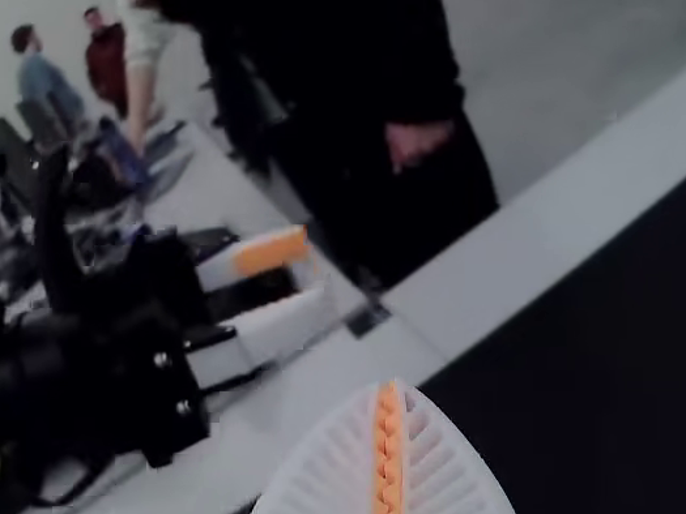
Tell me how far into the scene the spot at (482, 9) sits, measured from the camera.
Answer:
428.0 centimetres
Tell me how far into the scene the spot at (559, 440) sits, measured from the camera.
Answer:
48.6 centimetres
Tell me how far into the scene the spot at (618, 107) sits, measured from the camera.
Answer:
256.2 centimetres
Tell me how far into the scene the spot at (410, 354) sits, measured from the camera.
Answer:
68.7 centimetres
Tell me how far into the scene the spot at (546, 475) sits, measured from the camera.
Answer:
46.6 centimetres
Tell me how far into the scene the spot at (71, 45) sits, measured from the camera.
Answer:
282.1 centimetres
